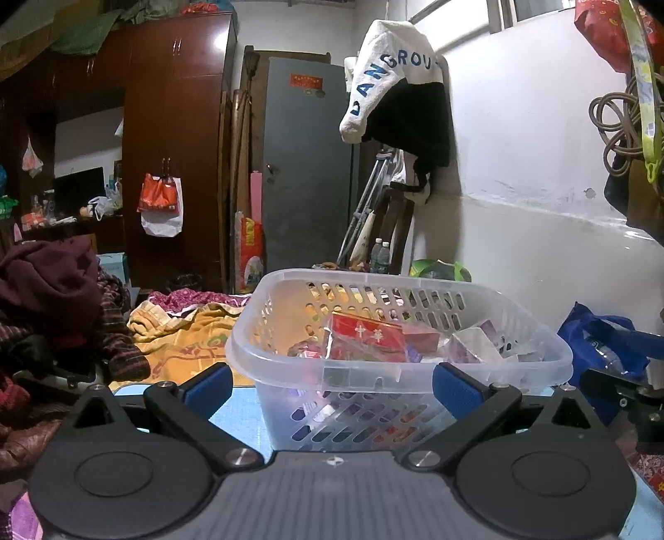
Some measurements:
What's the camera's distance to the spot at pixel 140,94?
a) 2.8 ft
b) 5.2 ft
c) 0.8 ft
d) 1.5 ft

b

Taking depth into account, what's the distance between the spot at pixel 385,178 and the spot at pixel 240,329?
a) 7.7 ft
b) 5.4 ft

b

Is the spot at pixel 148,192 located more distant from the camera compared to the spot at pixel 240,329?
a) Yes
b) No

a

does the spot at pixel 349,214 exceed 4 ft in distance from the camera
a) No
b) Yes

b

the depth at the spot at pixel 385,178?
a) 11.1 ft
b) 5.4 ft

b

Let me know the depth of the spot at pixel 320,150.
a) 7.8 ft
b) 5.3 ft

a

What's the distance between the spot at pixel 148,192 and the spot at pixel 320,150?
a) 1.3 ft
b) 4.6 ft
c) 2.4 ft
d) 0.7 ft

b

